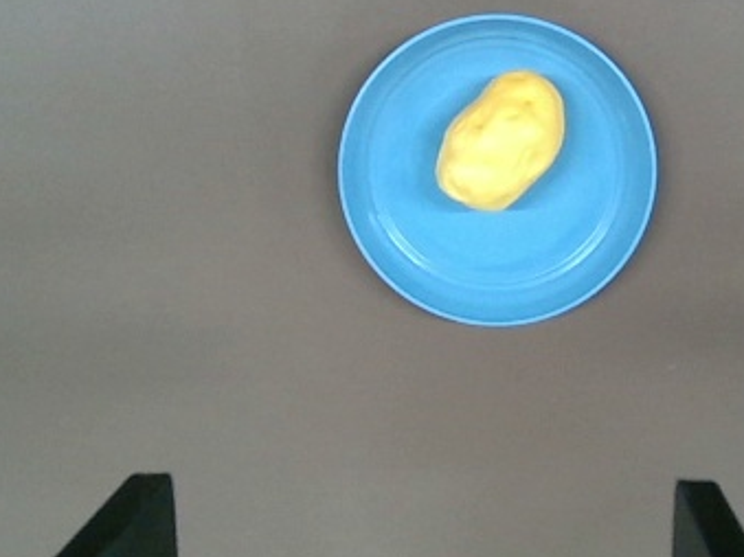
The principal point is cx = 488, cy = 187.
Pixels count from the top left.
<question>Vector, fingertips to the potato, camera axes x right, y down, z forward, centimetres.</question>
<answer>(2.0, -8.8, 33.9)</answer>
